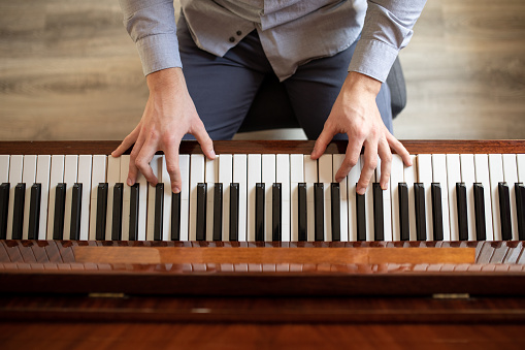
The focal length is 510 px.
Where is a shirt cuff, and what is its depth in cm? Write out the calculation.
Location: (373, 59)
Edge pixels: (352, 59), (395, 58)
Size in pixels = √((395 - 352)² + (59 - 58)²) = 43 px
Physical size ≈ 7.4 cm
Distance = focal length · physical size / size in pixels = 510 · 7.4 / 43 = 87.8 cm
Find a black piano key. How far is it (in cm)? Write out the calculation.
Location: (234, 212)
Edge pixels: (234, 183), (234, 240)
Size in pixels = 240 - 183 = 57 px
Physical size ≈ 9.3 cm
Distance = focal length · physical size / size in pixels = 510 · 9.3 / 57 = 83.2 cm
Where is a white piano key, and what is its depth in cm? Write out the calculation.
Location: (242, 191)
Edge pixels: (239, 154), (243, 241)
Size in pixels = √((243 - 239)² + (241 - 154)²) = 87 px
Physical size ≈ 14.4 cm
Distance = focal length · physical size / size in pixels = 510 · 14.4 / 87 = 84.4 cm
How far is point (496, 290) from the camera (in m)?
0.61
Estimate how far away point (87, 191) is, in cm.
86.1
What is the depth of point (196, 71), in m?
1.02
